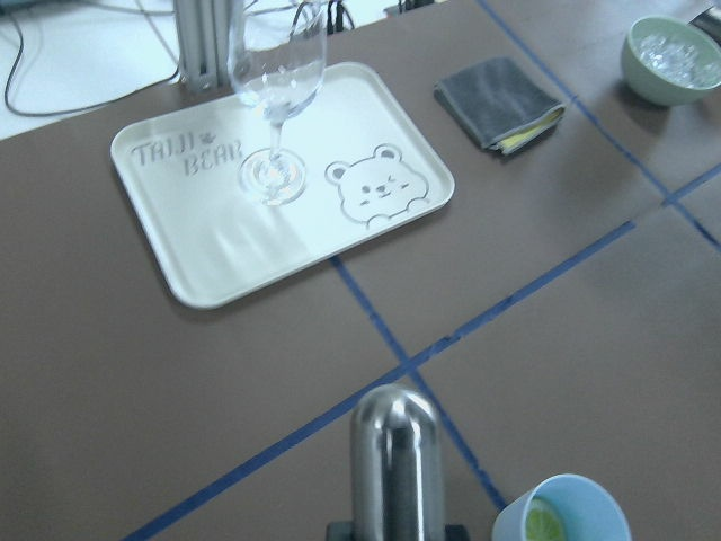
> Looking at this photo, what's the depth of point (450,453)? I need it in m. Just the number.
0.439
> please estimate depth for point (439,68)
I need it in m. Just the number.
0.679
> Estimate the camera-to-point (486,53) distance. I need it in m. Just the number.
0.710
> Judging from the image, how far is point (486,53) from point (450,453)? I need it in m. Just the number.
0.533
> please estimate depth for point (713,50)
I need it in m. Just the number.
0.688
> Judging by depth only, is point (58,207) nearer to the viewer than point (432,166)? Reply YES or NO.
YES
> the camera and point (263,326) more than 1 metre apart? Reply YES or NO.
NO
